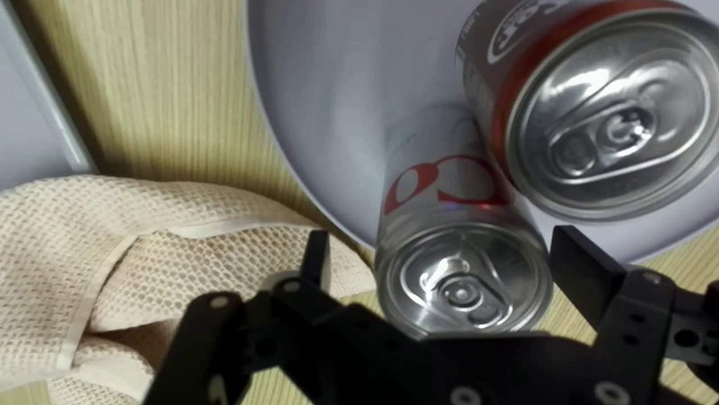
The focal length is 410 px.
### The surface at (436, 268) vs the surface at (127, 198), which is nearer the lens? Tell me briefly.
The surface at (436, 268) is in front.

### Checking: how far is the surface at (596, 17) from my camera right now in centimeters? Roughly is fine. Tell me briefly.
It's roughly 9 cm from the lens.

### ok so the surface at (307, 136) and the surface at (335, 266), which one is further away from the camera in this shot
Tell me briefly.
The surface at (335, 266), by depth.

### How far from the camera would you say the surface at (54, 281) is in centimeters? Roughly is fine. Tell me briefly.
Estimated at 24 cm.

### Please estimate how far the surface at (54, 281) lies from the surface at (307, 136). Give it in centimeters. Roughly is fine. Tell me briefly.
They're about 17 cm apart.

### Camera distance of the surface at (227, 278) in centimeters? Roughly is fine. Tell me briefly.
I'd say 23 cm.

